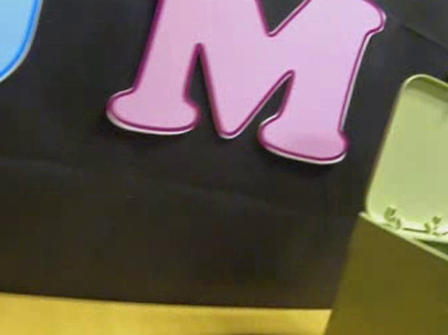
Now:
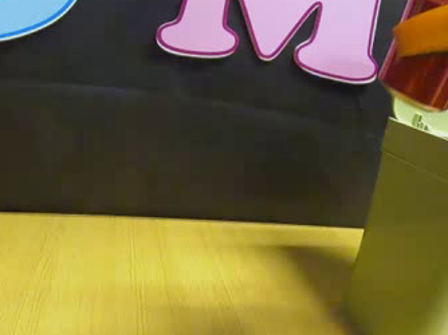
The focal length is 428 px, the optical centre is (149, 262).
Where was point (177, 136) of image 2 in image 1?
[124, 216]
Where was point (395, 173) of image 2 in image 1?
[362, 270]
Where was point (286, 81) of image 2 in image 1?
[248, 161]
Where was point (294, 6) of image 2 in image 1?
[263, 74]
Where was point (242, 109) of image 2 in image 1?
[198, 190]
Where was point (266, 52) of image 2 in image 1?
[228, 129]
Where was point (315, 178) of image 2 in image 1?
[271, 261]
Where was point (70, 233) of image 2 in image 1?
[5, 317]
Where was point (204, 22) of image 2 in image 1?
[163, 91]
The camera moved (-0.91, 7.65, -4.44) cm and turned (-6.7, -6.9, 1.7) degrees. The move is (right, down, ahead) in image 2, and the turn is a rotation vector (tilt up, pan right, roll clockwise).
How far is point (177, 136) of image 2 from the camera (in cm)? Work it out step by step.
Same point in image 1: (124, 216)
Lens distortion: too large to triangulate
Depth: about 62.8 cm
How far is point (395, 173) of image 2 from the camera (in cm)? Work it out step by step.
Same point in image 1: (362, 270)
Lens distortion: too large to triangulate
Depth: about 42.3 cm
